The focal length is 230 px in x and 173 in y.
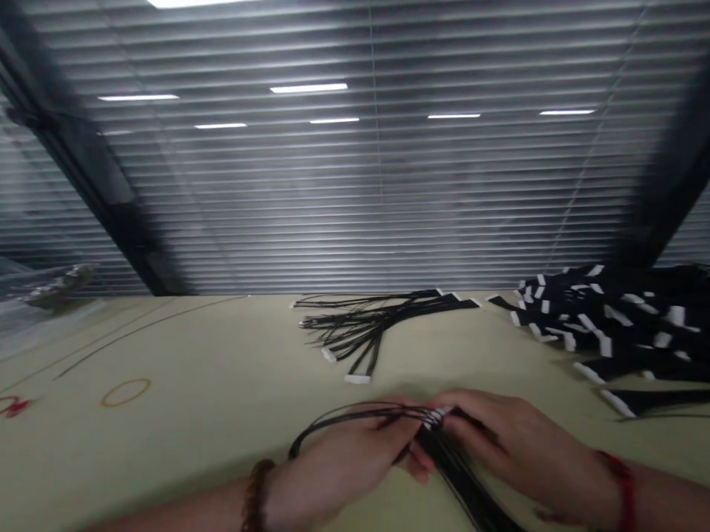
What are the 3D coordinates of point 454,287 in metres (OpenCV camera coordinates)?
(0.227, 0.064, 0.506)

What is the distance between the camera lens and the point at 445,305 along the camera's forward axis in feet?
1.45

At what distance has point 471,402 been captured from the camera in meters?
0.18

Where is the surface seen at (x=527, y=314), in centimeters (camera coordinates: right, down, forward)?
(28.7, 10.6, 35.6)

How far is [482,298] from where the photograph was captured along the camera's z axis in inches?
17.90

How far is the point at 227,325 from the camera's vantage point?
440 mm

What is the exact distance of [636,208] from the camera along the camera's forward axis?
410mm

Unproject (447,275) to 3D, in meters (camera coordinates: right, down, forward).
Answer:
(0.224, 0.031, 0.538)

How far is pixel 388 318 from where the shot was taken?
16.42 inches

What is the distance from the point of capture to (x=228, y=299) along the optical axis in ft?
1.81

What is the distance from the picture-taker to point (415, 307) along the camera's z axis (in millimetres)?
446

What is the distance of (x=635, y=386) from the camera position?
0.753 feet
